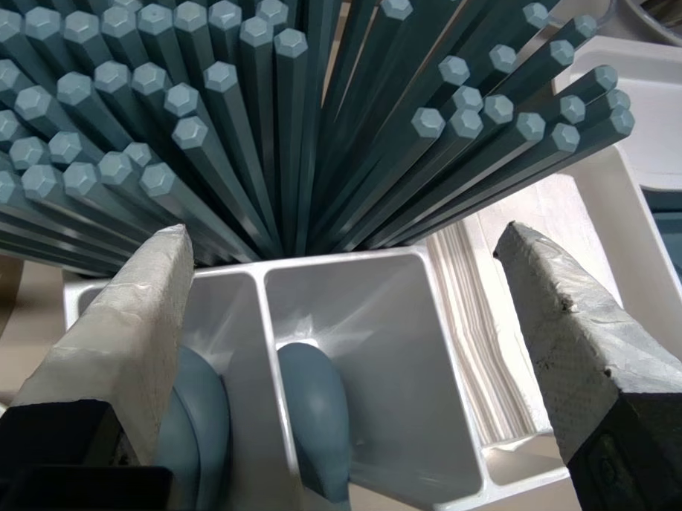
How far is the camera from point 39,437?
0.211ft

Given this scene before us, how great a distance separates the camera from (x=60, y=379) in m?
0.07

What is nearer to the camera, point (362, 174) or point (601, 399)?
point (601, 399)

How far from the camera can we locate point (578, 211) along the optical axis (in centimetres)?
27.6

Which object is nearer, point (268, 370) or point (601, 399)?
point (601, 399)

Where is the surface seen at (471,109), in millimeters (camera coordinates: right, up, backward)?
(28, 32, -110)

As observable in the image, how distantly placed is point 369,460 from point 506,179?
6.89 inches

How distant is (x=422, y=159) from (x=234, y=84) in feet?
0.16

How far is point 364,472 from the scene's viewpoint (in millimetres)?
245

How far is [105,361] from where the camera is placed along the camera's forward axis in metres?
0.08

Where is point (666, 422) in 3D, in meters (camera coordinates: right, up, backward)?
(0.047, -0.024, -0.072)

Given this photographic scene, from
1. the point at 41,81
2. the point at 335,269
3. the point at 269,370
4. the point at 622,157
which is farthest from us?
the point at 622,157

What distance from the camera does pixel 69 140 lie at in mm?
94

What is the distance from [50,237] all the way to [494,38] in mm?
120

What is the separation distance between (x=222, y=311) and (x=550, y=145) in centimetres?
14.1

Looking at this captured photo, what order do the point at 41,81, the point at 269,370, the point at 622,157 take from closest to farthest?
the point at 41,81, the point at 269,370, the point at 622,157

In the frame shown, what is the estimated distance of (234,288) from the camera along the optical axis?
0.19 metres

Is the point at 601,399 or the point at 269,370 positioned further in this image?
the point at 269,370

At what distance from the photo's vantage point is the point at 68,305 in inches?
6.02

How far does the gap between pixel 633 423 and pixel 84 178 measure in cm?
10.3

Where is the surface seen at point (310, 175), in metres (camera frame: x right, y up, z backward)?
(-0.010, 0.025, -0.154)

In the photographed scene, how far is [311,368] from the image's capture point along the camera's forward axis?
0.821ft

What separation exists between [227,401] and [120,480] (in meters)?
0.18
